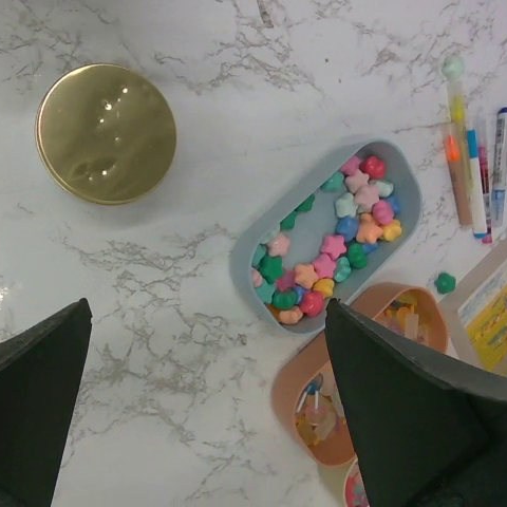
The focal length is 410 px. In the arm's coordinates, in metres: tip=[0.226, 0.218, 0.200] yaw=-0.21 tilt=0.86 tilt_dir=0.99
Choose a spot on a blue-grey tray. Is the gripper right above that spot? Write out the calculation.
Blue-grey tray: pixel (248, 235)
Where the gripper would land: (115, 264)
Offset right in the picture ≈ 0.106 m
Offset up in the picture ≈ 0.023 m
Picture right, in the arm's axes = (cos(yaw), sin(yaw)) = (cos(-0.21), sin(-0.21)) = (0.978, -0.208)
Picture up, in the arm's axes = (-sin(yaw), cos(yaw)) = (0.208, 0.978)
Move = offset right · picture right + offset up · picture up = 0.106 · (0.978, -0.208) + 0.023 · (0.208, 0.978) = (0.108, 0.000) m
Target = tip + move = (0.226, 0.218) + (0.108, 0.000) = (0.334, 0.218) m
Distance to move = √(0.108² + 0.000²) = 0.108 m
Lined up (within 0.02 m)? 0.108 ≥ 0.02, so no
